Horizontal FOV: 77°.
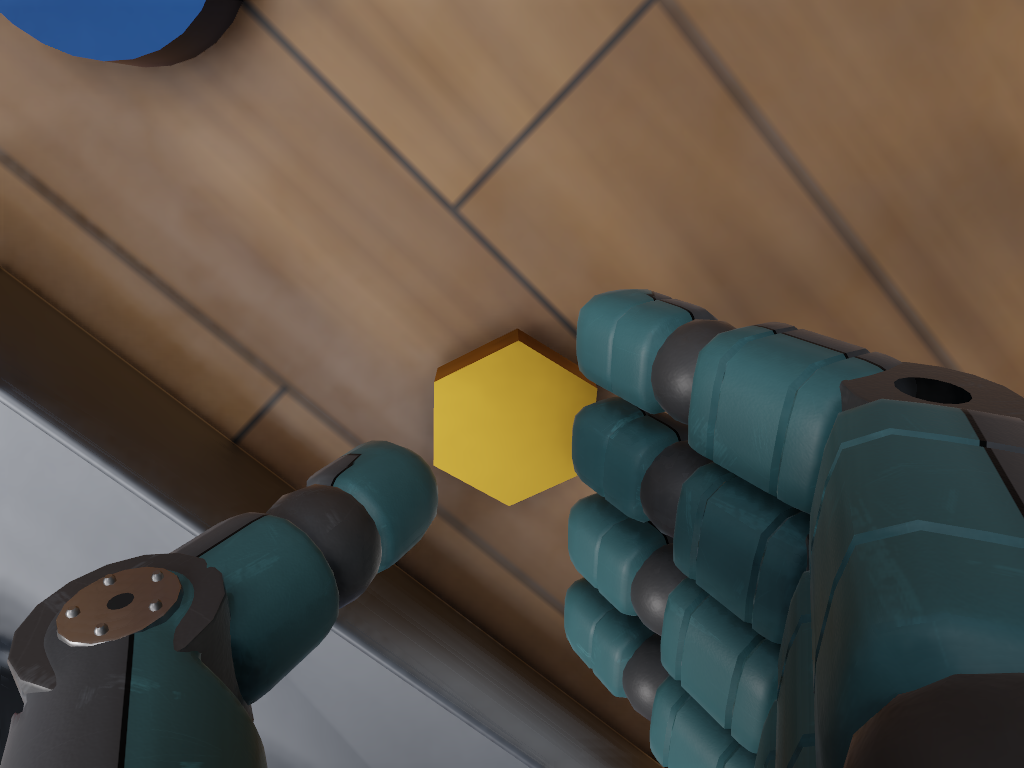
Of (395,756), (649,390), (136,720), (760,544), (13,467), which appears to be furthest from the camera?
(395,756)

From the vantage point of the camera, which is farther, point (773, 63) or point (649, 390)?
point (773, 63)

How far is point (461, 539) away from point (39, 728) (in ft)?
0.600

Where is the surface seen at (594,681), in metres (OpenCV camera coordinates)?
(0.038, 0.138, 0.295)

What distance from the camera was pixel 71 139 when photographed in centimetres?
20.3

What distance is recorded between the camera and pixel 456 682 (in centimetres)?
24.1

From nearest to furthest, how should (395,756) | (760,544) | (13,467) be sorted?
1. (760,544)
2. (13,467)
3. (395,756)

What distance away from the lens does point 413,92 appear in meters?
0.200

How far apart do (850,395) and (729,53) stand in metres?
0.148

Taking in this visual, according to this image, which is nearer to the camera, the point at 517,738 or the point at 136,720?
the point at 136,720

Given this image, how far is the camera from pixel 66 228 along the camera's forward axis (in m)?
0.213

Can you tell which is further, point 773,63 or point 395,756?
point 395,756

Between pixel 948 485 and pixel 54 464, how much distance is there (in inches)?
11.04

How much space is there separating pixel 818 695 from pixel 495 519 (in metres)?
0.201

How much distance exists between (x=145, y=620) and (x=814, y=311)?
220 millimetres

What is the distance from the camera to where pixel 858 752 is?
0.050m

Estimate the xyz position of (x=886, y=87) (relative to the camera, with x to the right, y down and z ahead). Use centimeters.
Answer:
(11.9, -9.4, 20.2)

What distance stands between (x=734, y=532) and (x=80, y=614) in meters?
0.112

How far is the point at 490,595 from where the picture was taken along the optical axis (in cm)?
27.5

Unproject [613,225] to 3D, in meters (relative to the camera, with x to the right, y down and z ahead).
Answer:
(0.034, -0.054, 0.217)

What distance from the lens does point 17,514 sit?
0.818 ft

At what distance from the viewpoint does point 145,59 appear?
180 mm

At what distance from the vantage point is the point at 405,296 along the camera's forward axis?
22.5cm
